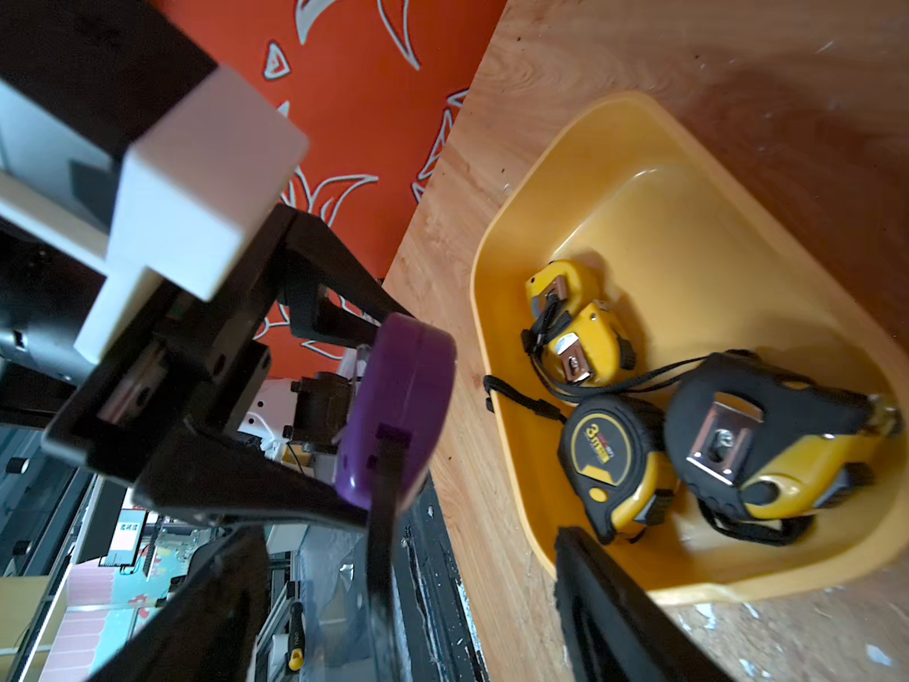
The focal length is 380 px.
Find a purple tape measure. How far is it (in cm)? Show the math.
Location: (403, 399)
Endpoints: (355, 402), (441, 430)
Size in the image = √((441 − 355)² + (430 − 402)²) = 90 px
Actual size ≈ 2.7 cm
Depth = focal length × actual size / size in the image = 380 × 2.7 / 90 = 11.4 cm
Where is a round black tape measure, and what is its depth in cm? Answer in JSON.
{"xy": [615, 462], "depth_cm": 20.3}
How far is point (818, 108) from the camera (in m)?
0.190
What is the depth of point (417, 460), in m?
0.111
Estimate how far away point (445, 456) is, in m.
0.407
